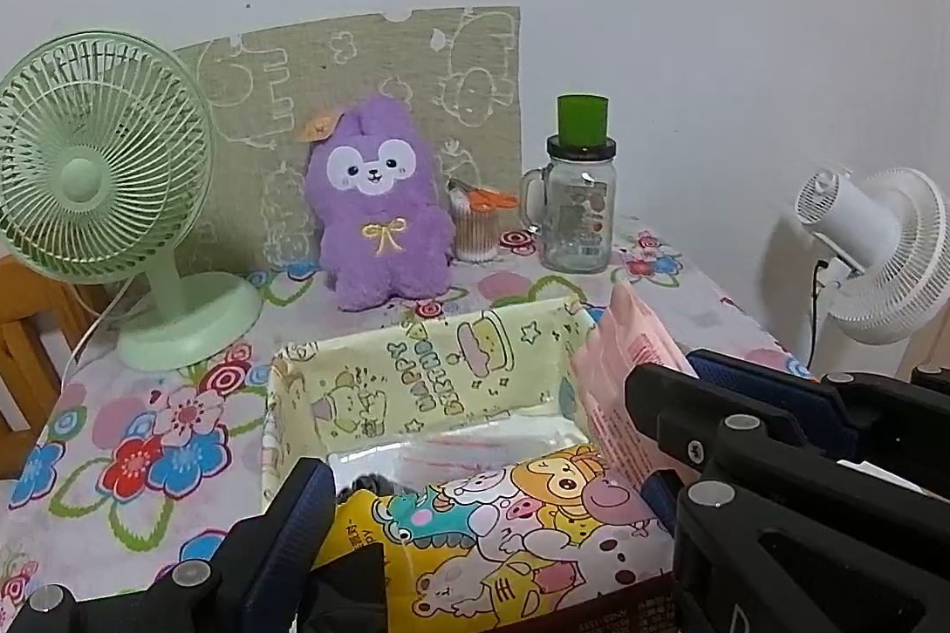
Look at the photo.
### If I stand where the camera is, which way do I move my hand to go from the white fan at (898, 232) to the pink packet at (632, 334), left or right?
Left

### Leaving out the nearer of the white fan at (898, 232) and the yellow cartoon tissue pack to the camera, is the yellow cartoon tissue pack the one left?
No

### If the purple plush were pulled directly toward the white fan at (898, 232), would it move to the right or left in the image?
Right

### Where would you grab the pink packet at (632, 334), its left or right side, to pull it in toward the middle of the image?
Left

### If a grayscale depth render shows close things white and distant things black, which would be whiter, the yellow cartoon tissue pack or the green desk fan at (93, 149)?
The yellow cartoon tissue pack

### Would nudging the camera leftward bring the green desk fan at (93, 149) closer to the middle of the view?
Yes

